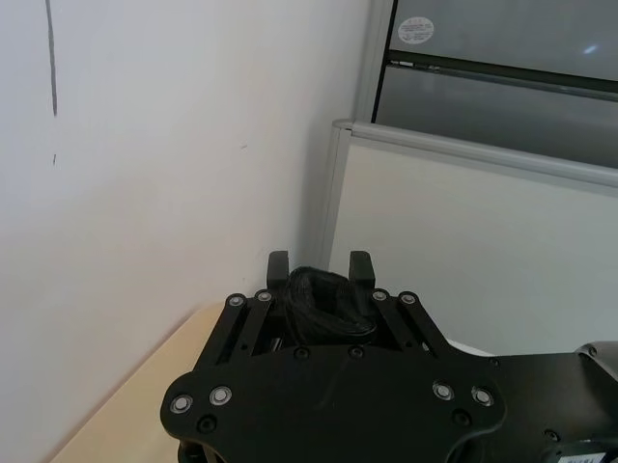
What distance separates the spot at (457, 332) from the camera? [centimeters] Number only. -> 71
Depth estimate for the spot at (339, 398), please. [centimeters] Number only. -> 10
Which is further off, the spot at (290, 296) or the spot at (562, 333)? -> spot at (562, 333)
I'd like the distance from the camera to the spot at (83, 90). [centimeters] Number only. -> 21
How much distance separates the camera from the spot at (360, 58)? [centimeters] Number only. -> 76
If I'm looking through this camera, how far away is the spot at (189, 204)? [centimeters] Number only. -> 35
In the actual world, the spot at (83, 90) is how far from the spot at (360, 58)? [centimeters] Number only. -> 65
